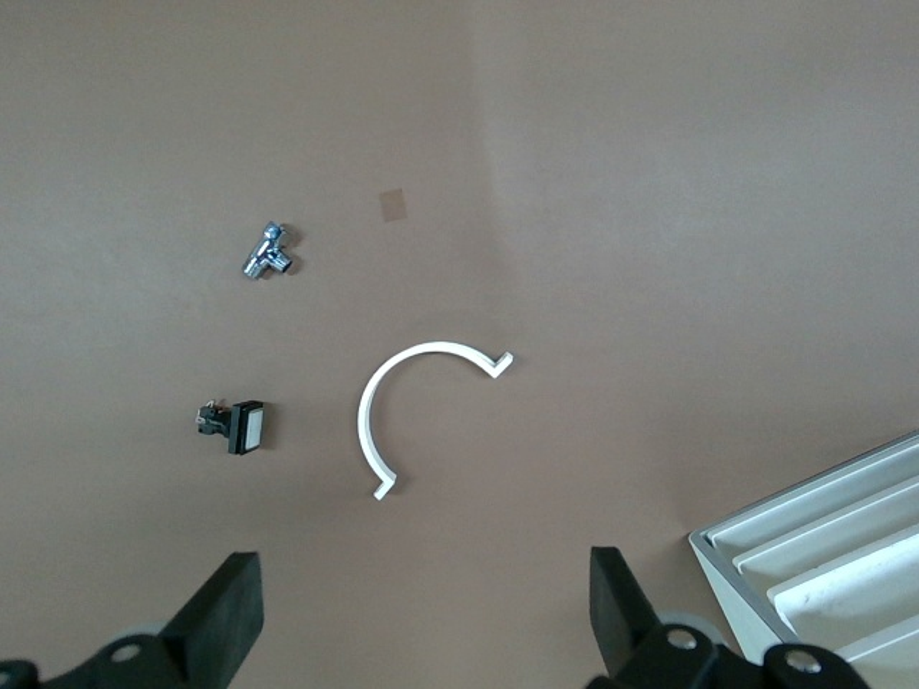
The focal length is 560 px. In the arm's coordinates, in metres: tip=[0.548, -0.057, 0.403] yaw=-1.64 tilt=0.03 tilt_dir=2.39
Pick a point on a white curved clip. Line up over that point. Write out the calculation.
White curved clip: at (432, 348)
Spot straight below the gripper: (461, 368)
Gap right in the picture ≈ -0.028 m
Gap up in the picture ≈ 0.022 m
Picture right, in the arm's axes = (cos(yaw), sin(yaw)) = (cos(-1.64), sin(-1.64)) = (-0.069, -0.998)
Picture up, in the arm's axes = (-sin(yaw), cos(yaw)) = (0.998, -0.069)
Move = gap right × picture right + gap up × picture up = -0.028 × (-0.069, -0.998) + 0.022 × (0.998, -0.069) = (0.024, 0.026) m
Target = tip + move = (0.548, -0.057) + (0.024, 0.026) = (0.572, -0.031) m
Length of the move = √(0.024² + 0.026²) = 0.035 m
Lined up to begin with (within 0.02 m)? 0.035 ≥ 0.02, so no
